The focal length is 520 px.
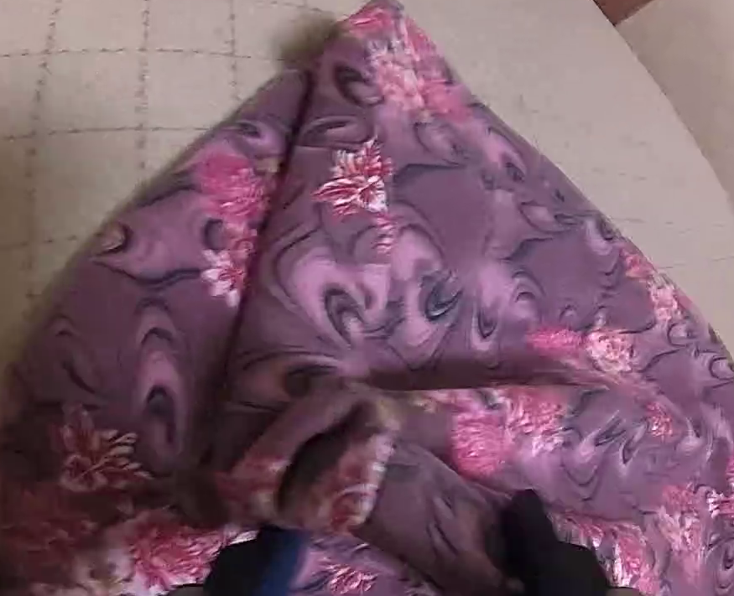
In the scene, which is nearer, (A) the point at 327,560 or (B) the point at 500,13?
(A) the point at 327,560

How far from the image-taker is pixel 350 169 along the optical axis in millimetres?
157

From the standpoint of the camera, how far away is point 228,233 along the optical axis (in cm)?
13.8

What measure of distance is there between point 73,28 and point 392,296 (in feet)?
0.482

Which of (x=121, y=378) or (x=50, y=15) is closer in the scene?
(x=121, y=378)

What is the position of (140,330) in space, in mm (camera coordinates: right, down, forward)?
(-54, 7, 115)

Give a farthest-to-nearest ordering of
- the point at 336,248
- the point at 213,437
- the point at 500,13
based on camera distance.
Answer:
the point at 500,13, the point at 336,248, the point at 213,437

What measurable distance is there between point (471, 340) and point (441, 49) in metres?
0.156

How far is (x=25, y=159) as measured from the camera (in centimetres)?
12.3

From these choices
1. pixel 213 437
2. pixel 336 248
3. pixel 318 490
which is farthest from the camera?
pixel 336 248

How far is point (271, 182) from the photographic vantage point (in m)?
0.152

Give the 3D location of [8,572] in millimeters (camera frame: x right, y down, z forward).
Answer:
(-82, 57, 82)

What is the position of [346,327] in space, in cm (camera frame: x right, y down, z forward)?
(-0.6, 0.8, 14.2)

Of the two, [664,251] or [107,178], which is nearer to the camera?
[107,178]

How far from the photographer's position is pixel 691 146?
0.446m

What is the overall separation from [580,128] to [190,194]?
0.254m

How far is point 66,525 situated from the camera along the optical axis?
0.095 meters

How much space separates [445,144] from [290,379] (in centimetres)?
10.7

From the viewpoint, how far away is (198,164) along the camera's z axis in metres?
0.137

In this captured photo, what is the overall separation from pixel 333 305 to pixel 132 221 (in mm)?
59

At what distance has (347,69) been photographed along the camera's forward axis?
0.168 metres

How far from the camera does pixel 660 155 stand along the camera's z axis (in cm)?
37.2
